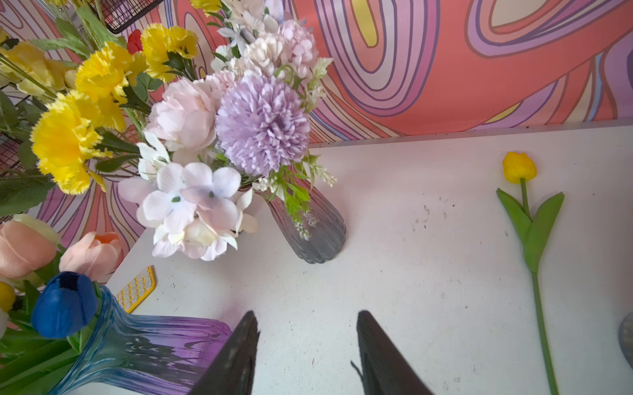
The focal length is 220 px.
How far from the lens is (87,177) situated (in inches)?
6.98

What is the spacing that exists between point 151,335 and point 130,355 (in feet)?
0.094

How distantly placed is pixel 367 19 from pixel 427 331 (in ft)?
1.477

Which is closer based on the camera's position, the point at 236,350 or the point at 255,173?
the point at 236,350

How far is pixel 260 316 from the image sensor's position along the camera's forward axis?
1.274ft

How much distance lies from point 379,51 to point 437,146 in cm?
20.0

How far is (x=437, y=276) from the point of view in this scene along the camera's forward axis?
309 millimetres

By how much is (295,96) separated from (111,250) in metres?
0.201

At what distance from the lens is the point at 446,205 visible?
35.9 cm

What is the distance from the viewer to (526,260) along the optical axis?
0.273 meters

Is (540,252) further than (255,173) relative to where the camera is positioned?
Yes

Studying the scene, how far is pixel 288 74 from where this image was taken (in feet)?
0.520

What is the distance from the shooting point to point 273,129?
140 mm

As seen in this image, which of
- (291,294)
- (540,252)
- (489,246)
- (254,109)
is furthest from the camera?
(291,294)

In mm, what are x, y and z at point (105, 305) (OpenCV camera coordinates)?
(-205, 104, 226)

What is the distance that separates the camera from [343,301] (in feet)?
1.129

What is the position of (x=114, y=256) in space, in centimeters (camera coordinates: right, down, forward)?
(-17.2, 5.1, 19.9)
